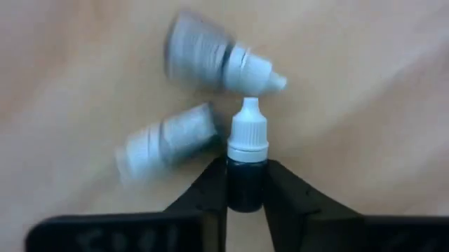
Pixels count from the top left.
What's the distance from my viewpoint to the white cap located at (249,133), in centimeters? 8.6 cm
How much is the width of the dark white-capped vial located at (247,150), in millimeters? 16 mm
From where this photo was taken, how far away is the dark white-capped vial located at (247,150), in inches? 3.4 in
